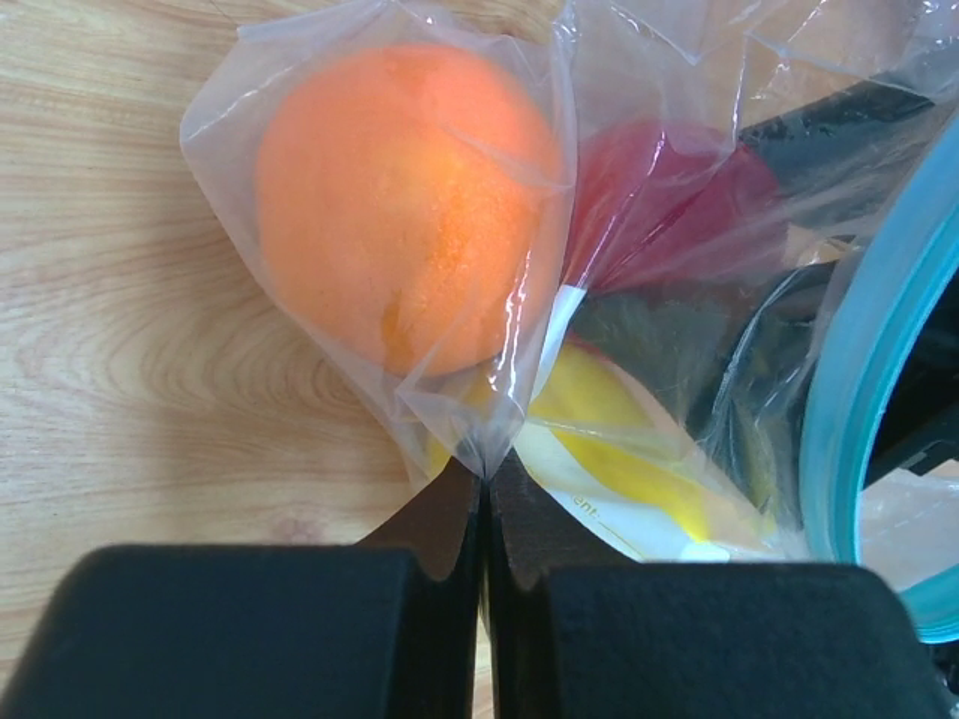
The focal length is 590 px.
Q: Looking at the image, is the orange fruit situated on the gripper's left or right?
A: Left.
